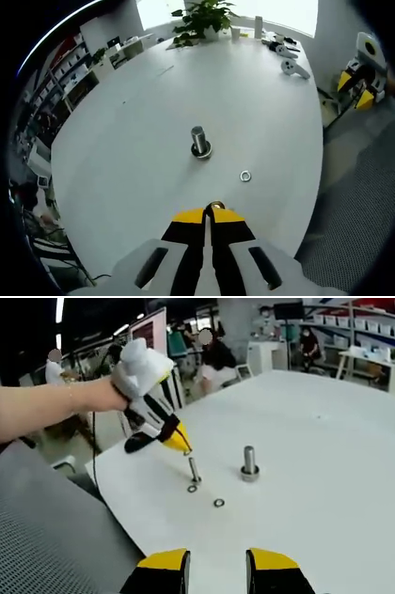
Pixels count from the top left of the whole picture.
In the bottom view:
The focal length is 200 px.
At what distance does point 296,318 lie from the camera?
3.071 m

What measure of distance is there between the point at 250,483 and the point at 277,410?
363mm

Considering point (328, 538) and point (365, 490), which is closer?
point (328, 538)

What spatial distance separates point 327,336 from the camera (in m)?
3.881

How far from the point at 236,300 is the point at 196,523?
19.541 feet

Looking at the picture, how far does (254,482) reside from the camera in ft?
1.206

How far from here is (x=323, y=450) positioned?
407 mm

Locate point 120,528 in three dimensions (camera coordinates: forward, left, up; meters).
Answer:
(0.352, 0.157, -0.162)

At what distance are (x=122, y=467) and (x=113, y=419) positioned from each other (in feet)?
5.866

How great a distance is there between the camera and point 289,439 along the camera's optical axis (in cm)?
46.8

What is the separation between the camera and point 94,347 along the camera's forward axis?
4005 millimetres

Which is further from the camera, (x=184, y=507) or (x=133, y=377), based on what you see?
(x=184, y=507)

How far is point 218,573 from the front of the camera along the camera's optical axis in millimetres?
229

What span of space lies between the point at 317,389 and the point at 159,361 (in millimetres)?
794

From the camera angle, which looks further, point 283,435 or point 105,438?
point 105,438

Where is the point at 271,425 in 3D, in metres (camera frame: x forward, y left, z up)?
(0.545, -0.212, 0.062)

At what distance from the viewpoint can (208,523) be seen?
31.0cm
